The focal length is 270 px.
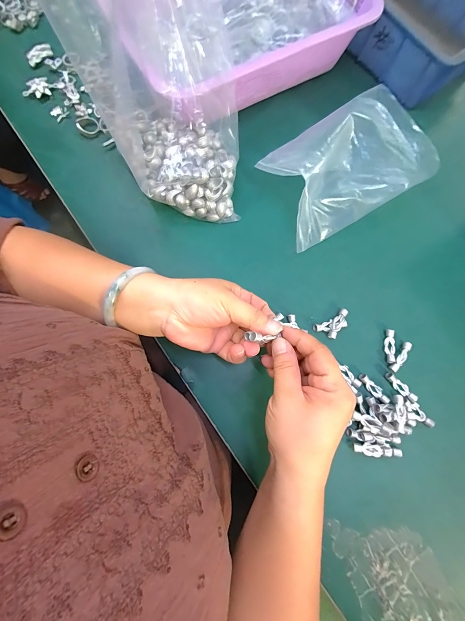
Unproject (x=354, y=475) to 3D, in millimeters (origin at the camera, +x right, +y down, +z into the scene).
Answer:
(126, 170, 284)

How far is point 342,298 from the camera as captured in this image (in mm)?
318

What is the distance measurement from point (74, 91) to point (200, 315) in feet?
1.245

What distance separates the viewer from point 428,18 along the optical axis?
39.4cm

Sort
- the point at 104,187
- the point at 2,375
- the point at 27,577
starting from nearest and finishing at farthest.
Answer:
1. the point at 27,577
2. the point at 2,375
3. the point at 104,187

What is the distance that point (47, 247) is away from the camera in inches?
9.76

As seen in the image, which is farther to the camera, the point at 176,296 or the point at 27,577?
the point at 176,296

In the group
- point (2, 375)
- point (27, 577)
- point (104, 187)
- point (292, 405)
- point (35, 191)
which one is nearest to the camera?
point (27, 577)

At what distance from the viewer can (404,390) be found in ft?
0.981

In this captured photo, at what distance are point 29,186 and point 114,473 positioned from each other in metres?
1.127

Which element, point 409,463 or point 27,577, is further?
point 409,463

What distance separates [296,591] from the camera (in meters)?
0.191

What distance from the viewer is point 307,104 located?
376 millimetres

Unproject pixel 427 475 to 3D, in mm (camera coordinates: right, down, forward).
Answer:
(199, 168, 281)

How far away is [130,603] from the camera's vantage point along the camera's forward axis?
133mm

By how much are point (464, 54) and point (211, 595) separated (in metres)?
0.572

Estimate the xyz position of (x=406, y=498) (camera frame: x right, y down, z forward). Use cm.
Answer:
(17.6, 19.0, 28.0)

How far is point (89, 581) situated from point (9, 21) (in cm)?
64.3

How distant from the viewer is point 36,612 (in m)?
0.114

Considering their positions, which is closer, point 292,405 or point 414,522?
point 292,405

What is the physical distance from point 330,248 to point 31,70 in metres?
0.479

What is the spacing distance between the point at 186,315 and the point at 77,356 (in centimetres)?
8.6

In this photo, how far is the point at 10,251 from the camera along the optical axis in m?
0.232
